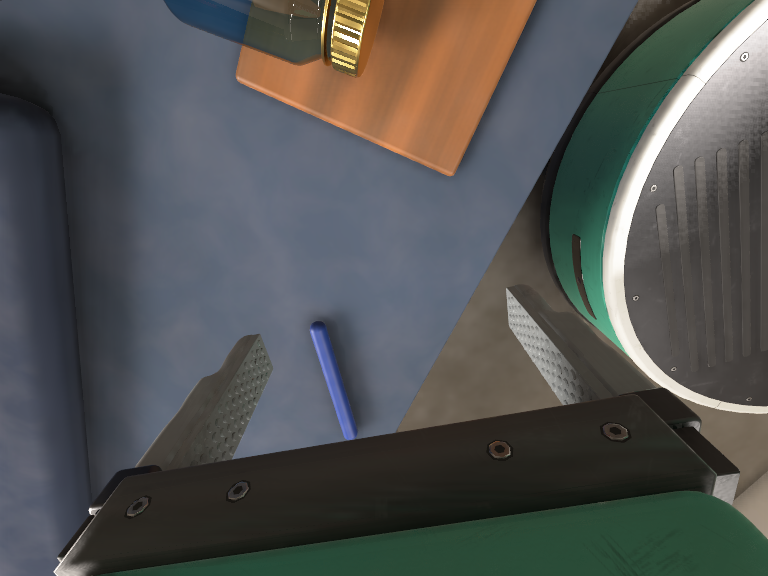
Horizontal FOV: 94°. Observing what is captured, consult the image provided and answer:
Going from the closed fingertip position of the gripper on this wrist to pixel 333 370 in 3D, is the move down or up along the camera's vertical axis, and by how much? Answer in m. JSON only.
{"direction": "down", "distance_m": 0.053}

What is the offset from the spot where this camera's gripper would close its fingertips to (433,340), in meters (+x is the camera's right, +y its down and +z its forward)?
(0.044, 0.028, 0.155)

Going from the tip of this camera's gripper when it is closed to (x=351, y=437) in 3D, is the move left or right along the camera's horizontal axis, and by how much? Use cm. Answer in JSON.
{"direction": "left", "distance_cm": 3.1}

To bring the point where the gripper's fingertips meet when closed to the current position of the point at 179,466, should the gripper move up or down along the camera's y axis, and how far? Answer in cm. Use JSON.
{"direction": "down", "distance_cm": 3.0}

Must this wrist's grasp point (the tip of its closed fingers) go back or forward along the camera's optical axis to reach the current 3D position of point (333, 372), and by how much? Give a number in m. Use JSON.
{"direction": "forward", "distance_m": 0.151}

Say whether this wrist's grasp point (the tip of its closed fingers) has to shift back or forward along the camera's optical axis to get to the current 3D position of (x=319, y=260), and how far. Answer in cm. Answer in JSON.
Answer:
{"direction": "forward", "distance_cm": 12.5}

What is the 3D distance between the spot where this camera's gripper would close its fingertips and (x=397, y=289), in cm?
13.7

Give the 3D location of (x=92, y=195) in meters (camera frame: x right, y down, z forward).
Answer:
(-0.217, -0.069, 0.267)

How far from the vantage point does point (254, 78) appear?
0.760 ft

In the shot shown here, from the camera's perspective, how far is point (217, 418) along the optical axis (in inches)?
4.67

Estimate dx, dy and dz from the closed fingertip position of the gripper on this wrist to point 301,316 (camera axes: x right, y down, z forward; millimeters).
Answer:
(-71, 6, 144)

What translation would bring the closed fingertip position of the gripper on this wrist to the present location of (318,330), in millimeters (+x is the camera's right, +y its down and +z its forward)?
(-55, 16, 135)

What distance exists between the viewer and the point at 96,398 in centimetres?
34.0

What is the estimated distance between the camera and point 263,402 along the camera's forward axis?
13.54 inches

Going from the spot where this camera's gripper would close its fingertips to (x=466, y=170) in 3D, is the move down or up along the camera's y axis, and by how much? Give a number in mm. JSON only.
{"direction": "up", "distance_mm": 105}

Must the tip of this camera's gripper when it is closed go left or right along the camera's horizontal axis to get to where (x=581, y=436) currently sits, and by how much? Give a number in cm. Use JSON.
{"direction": "right", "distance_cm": 3.6}

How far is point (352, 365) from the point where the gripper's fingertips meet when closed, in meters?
0.175

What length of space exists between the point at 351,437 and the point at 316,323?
0.406ft
